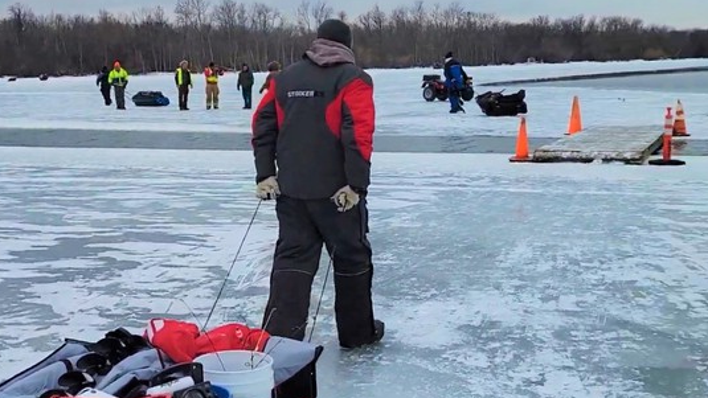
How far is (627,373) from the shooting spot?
158 inches

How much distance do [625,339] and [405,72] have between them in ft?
190

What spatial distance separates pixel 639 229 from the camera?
24.0ft

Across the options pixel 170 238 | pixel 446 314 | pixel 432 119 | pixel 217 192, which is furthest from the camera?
pixel 432 119

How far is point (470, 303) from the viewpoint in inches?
203

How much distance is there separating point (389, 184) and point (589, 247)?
3978 mm

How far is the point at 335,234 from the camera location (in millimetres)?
4128

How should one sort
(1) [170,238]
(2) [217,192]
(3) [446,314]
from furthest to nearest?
(2) [217,192] → (1) [170,238] → (3) [446,314]

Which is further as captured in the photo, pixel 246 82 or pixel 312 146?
pixel 246 82

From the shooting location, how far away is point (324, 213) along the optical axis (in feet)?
13.4

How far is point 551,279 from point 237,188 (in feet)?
17.1

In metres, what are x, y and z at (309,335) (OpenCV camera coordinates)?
(-0.25, 0.75, 4.60)

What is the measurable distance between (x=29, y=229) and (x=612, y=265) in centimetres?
508

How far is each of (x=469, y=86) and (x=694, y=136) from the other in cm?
989

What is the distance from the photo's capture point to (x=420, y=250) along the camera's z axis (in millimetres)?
6625

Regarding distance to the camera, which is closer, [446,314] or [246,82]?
[446,314]

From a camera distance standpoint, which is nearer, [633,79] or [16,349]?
[16,349]

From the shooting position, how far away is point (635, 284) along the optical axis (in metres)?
5.54

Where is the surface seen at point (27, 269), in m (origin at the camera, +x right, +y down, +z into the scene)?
(-2.41, 0.52, 6.03)

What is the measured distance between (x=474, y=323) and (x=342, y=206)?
1.26m

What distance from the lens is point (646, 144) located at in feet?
42.5

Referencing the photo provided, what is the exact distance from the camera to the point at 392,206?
8.66 metres

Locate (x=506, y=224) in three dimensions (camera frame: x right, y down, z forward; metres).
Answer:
(1.39, 0.23, 7.65)
